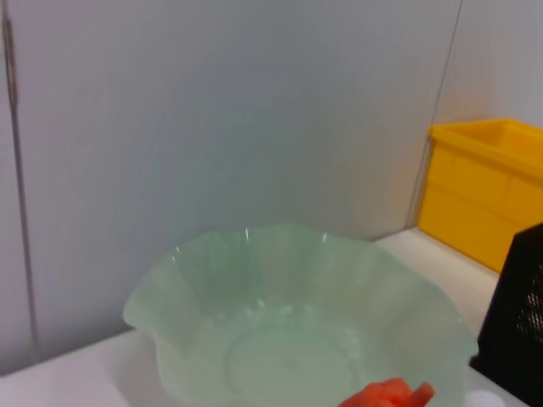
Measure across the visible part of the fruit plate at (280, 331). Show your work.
Actual size ~ 21.5 cm
Edge pixels: (123, 316), (461, 316)
Apparent size = 461 - 123 = 338 px
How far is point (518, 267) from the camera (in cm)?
34.0
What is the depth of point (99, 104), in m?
0.313
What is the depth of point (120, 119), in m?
0.325
